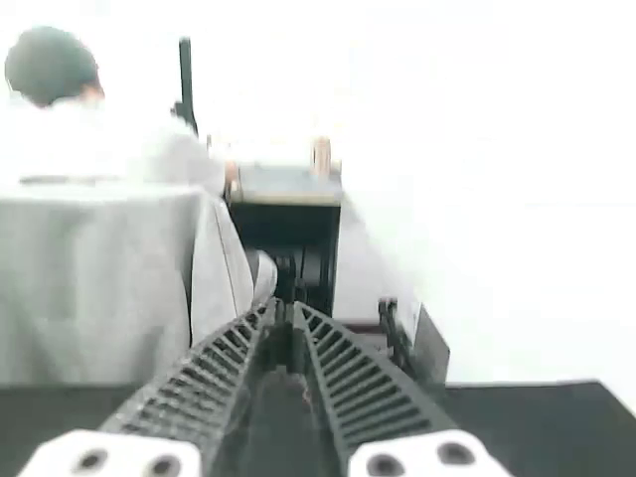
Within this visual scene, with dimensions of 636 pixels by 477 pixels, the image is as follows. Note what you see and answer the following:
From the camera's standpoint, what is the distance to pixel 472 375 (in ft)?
2.921

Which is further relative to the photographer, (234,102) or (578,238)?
(234,102)

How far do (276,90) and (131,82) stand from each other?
0.647 m

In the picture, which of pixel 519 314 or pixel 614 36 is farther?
pixel 519 314

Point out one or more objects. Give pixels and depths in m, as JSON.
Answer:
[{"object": "counter", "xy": [538, 418], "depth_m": 0.525}]

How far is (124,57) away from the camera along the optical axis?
201.0cm

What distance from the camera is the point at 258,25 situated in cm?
202.8

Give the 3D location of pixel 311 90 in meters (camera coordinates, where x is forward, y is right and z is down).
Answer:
(2.088, -0.004, -0.651)

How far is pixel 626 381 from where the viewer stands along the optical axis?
1.825 ft

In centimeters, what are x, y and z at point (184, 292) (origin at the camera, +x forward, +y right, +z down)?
(73.2, -20.7, 9.9)

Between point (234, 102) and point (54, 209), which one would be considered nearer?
point (54, 209)

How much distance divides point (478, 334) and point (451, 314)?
10.7 centimetres

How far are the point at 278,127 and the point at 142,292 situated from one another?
5.066 feet

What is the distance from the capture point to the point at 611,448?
0.484m

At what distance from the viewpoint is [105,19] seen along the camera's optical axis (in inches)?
77.92

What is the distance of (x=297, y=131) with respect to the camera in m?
2.126

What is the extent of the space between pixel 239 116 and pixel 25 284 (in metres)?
1.567

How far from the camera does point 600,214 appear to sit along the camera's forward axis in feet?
1.937
